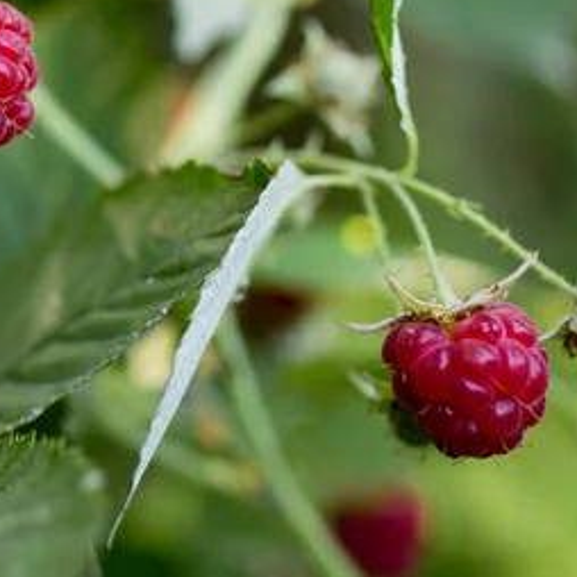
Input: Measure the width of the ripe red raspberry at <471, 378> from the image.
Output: approximately 1.6 cm
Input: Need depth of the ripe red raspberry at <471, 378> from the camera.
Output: approximately 21.1 cm
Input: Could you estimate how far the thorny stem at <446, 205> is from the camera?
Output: approximately 22.5 cm
